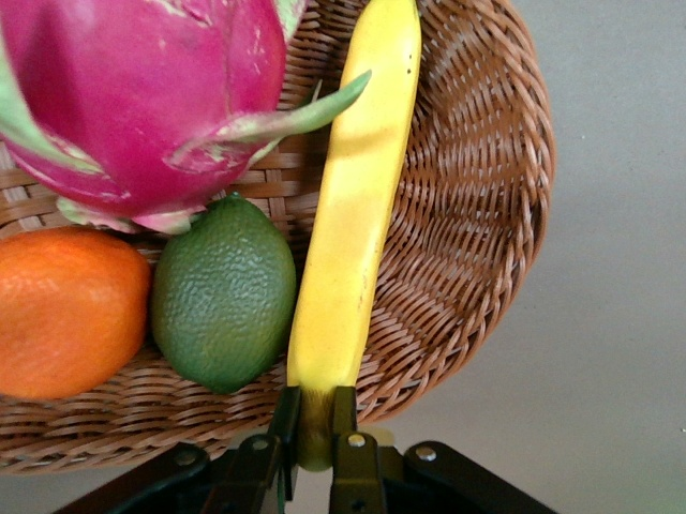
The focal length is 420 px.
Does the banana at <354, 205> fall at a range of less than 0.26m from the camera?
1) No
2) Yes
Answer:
2
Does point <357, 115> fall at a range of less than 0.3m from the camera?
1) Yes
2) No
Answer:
1
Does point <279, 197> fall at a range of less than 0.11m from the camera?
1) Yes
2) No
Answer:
2
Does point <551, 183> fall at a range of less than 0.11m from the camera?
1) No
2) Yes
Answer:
1
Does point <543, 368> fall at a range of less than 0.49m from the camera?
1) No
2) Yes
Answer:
2
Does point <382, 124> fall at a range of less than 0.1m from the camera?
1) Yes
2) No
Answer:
2
